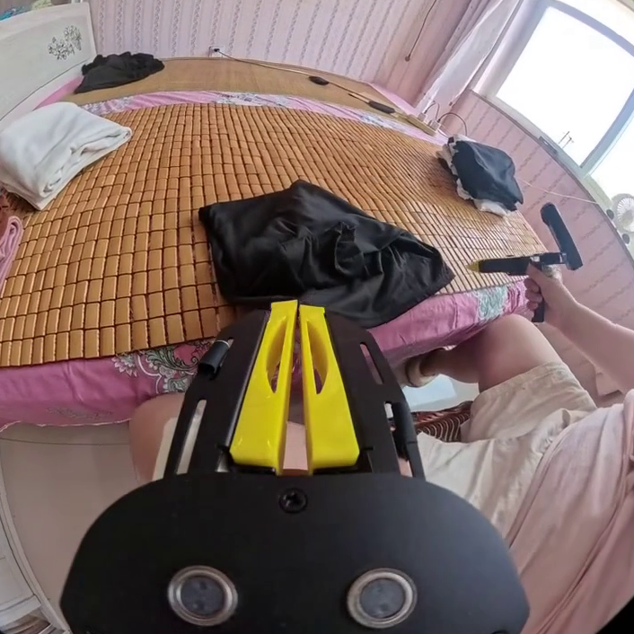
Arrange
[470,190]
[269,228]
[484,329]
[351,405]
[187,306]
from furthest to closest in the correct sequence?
[470,190], [484,329], [269,228], [187,306], [351,405]

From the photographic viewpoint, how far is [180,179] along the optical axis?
0.463 m

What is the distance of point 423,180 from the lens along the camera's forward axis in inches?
31.22

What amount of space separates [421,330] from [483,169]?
697 millimetres

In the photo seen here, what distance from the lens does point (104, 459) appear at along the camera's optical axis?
584 millimetres

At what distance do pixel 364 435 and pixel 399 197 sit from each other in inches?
29.44

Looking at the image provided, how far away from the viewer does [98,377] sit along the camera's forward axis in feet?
0.919

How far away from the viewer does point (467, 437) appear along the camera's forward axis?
370 mm

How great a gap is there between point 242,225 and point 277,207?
0.290ft

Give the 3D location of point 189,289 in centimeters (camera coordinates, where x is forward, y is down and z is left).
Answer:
(36.0, -4.1, 19.7)

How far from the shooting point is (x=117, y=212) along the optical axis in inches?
14.75

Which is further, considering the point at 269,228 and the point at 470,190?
the point at 470,190

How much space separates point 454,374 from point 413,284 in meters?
0.505

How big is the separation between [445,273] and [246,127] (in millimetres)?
722

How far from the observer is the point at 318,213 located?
1.629 feet

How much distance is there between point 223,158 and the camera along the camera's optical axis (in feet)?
1.752

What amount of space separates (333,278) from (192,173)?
1.333ft

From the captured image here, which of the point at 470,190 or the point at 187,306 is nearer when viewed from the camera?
the point at 187,306

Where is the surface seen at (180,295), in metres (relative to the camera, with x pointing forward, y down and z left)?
(0.355, -0.030, 0.208)

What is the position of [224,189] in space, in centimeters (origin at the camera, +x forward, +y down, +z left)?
(48.0, -27.1, 19.9)

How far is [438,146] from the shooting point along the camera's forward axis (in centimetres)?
109.9

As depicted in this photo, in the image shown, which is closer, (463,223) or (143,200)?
(143,200)

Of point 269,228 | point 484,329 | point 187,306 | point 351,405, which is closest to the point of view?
point 351,405
